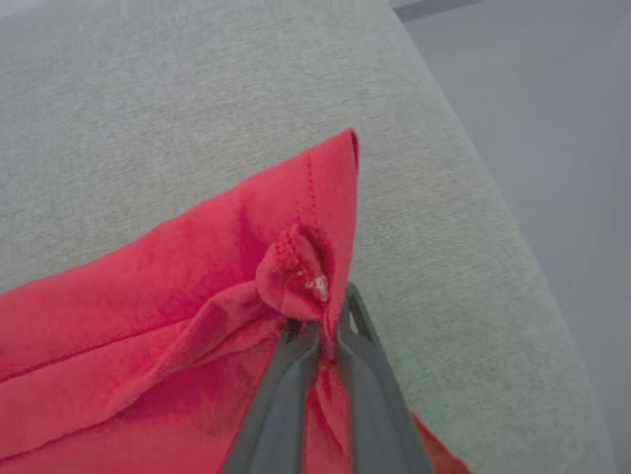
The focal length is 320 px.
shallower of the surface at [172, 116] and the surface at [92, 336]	surface at [92, 336]
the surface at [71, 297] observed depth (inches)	5.9
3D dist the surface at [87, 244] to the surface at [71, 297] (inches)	2.1
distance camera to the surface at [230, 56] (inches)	9.3
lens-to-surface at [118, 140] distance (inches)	8.5
